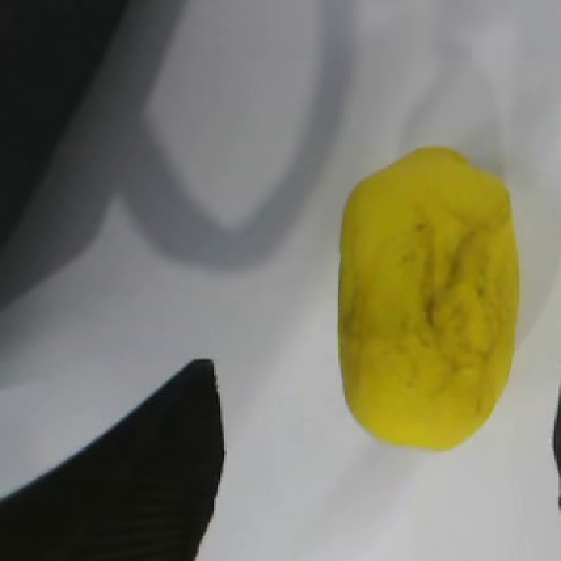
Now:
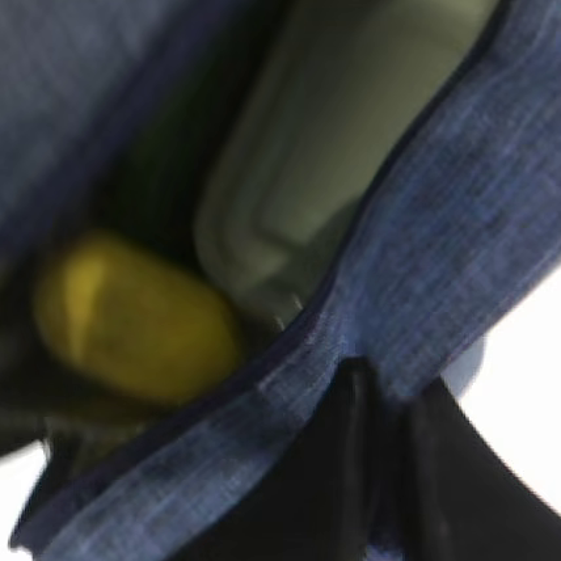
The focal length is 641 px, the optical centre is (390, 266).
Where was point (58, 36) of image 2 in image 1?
out of view
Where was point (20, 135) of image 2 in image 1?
out of view
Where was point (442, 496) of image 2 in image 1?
on the gripper
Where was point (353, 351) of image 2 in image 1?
moved
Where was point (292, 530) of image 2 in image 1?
on the gripper
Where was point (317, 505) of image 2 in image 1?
on the gripper
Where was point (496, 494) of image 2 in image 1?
on the gripper
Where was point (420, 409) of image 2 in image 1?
on the gripper
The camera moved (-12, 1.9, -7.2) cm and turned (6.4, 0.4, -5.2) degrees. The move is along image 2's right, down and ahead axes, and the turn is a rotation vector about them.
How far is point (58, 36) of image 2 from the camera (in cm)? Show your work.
In image 1: out of view, so can't triangulate
Estimated depth ~ 16.1 cm
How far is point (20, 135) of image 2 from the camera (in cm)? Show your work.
In image 1: out of view, so can't triangulate
Estimated depth ~ 16.4 cm
